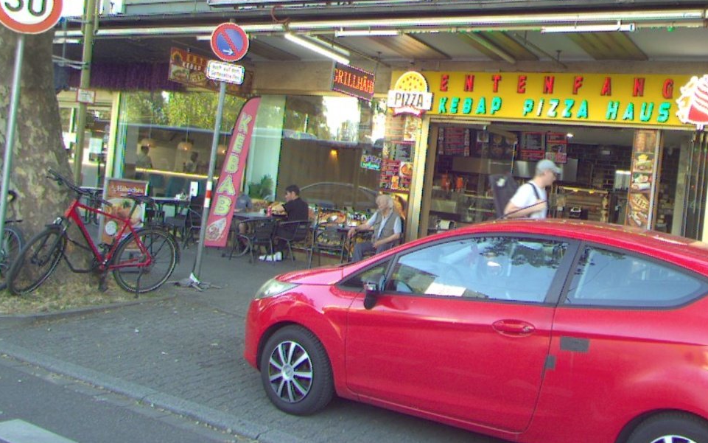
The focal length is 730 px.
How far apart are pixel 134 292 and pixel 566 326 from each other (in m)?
5.40

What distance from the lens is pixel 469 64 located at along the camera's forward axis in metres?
10.8

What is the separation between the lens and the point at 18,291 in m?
7.19

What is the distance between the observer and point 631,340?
3.71 meters

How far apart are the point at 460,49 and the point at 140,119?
8.14 m

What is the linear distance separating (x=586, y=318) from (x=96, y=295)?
216 inches

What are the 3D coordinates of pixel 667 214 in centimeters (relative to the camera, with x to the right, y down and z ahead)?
(649, -14, 1438)

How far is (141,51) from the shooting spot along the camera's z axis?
13.9m

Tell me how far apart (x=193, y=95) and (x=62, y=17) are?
780cm

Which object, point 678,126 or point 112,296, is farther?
point 678,126

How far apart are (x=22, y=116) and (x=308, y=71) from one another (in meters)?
6.09

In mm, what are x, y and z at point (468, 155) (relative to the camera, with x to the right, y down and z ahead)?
(2331, -1293, 14469)

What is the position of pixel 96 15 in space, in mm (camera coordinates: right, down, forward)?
(-3560, -2784, 10636)

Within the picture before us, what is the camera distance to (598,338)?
3794 mm

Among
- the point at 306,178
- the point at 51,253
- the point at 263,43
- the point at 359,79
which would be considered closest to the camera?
the point at 51,253

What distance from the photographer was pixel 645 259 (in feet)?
12.7

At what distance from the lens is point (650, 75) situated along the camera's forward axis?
9.14m

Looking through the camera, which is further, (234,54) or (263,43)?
(263,43)

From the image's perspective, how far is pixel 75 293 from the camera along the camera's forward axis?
7646 millimetres

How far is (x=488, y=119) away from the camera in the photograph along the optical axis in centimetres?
1058

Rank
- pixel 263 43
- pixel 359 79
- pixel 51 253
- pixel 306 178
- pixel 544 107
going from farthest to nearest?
pixel 306 178 > pixel 263 43 > pixel 359 79 > pixel 544 107 > pixel 51 253

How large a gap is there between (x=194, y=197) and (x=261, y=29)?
4.54 m

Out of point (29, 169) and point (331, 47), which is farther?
point (331, 47)
